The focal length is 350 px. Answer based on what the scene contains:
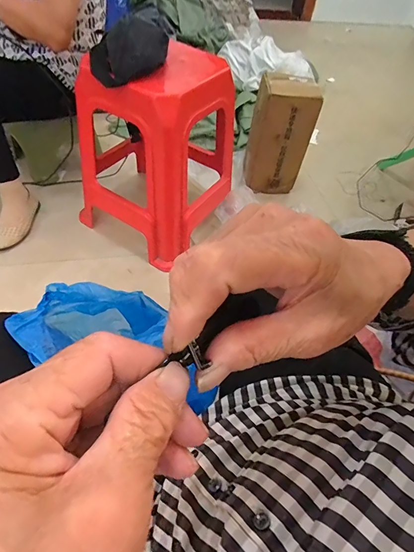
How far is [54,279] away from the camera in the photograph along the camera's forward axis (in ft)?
3.404

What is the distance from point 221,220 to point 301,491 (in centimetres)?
99.3

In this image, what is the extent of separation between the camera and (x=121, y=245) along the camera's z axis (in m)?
1.147

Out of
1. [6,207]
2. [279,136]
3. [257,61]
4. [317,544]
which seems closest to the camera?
[317,544]

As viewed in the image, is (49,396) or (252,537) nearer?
(49,396)

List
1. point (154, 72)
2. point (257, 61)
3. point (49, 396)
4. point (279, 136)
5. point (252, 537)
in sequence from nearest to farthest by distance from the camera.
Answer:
point (49, 396) < point (252, 537) < point (154, 72) < point (279, 136) < point (257, 61)

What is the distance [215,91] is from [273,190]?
0.537 metres

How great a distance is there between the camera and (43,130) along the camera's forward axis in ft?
3.786

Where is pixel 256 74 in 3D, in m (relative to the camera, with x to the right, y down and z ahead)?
(0.249, -1.006, 1.736)

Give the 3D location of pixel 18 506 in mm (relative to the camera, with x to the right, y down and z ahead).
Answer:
(-48, 59, 88)

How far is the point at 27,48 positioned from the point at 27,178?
16.85 inches

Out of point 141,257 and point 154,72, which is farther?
point 141,257

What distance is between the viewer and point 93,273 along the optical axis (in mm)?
1059

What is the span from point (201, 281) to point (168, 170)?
807mm

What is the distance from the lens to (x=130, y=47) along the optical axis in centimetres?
76.9

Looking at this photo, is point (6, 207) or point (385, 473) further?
point (6, 207)

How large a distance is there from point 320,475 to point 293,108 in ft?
3.587

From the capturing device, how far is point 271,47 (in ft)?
5.904

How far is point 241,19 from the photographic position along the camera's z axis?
2336 millimetres

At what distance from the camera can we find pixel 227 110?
3.015ft

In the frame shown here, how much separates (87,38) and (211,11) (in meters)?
1.594

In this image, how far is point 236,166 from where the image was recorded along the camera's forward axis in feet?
4.765

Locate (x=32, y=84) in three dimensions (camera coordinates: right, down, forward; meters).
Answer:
(-0.530, -0.582, 1.057)
